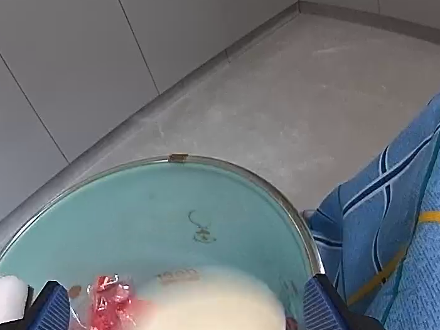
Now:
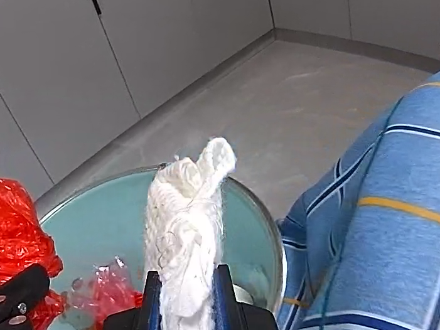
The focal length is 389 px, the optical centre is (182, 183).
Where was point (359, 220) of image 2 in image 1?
[424, 243]
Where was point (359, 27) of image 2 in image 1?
[388, 1]
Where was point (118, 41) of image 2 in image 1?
[135, 13]
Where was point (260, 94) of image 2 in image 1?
[285, 69]
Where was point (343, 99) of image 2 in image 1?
[372, 76]
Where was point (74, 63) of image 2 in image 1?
[88, 36]
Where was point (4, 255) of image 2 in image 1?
moved
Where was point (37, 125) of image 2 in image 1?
[50, 102]
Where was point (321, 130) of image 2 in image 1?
[349, 109]
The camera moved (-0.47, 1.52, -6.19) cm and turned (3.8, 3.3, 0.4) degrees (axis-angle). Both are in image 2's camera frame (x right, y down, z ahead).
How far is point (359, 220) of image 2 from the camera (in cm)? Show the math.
In image 1: (424, 243)
Lens distortion: too large to triangulate
Depth by eye: about 21.9 cm
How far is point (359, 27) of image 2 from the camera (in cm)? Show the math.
In image 1: (388, 1)
Lens distortion: too large to triangulate
Depth by eye: about 138.9 cm
